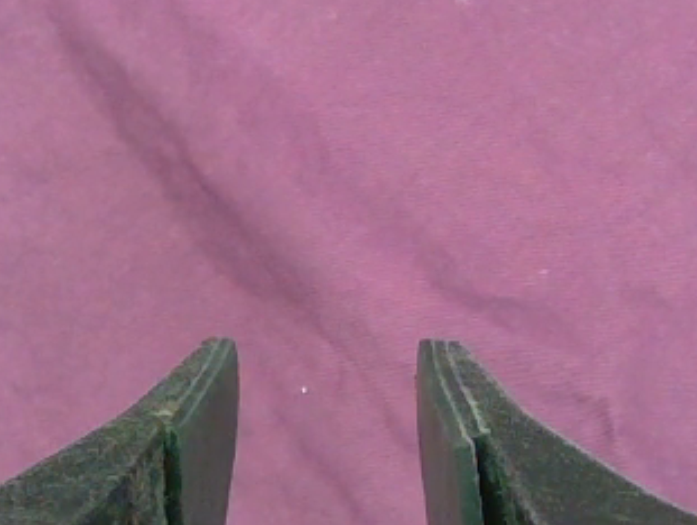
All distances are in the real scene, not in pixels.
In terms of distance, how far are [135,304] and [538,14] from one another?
0.15m

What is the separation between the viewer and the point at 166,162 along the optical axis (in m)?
0.27

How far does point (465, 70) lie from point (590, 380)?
0.10 m

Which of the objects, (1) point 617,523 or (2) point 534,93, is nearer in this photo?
(1) point 617,523

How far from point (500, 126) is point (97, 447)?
0.20 metres

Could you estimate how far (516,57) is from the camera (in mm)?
272

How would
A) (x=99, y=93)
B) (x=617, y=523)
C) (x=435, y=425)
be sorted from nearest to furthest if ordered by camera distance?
1. (x=617, y=523)
2. (x=435, y=425)
3. (x=99, y=93)

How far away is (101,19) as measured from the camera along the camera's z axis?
0.873 ft

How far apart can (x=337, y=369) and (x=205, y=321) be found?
4.3 centimetres

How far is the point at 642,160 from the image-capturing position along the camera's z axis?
0.901 feet

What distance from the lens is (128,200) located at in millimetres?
269

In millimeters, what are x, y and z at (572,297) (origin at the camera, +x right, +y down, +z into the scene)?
(70, 11, 275)

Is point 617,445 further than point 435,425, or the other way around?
point 617,445

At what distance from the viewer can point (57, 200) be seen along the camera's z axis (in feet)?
0.88

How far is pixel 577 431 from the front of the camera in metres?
0.28

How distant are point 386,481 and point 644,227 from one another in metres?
0.11

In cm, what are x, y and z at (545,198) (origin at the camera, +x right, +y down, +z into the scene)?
(6.2, -2.0, 27.4)

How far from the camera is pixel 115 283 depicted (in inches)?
10.65

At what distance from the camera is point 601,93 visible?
27.3 centimetres

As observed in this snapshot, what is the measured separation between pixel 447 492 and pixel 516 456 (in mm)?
18

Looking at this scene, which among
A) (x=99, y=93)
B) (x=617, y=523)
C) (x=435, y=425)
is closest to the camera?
(x=617, y=523)

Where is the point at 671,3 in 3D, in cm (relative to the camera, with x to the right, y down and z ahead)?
(10.2, -8.1, 27.3)

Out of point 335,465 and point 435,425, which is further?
point 335,465
